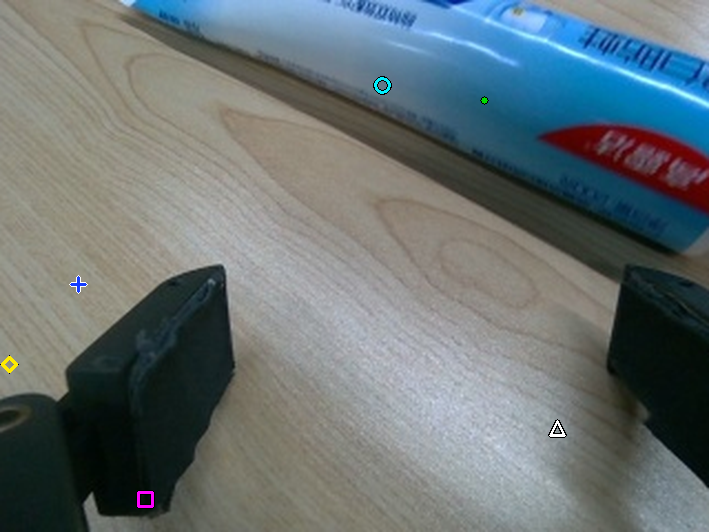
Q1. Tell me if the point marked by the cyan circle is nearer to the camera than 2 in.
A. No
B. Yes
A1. A.

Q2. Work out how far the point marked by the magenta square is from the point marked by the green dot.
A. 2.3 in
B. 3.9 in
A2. B.

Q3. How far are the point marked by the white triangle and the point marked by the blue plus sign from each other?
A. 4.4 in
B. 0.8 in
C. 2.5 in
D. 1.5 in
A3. A.

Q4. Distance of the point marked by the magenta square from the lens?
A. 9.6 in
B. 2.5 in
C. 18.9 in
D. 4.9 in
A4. B.

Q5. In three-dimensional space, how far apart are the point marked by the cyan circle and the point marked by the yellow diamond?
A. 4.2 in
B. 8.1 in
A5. A.

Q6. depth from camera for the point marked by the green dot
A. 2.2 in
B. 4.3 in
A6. B.

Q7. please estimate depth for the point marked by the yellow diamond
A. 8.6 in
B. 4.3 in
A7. B.

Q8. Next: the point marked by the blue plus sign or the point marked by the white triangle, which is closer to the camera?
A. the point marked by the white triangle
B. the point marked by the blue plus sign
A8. A.

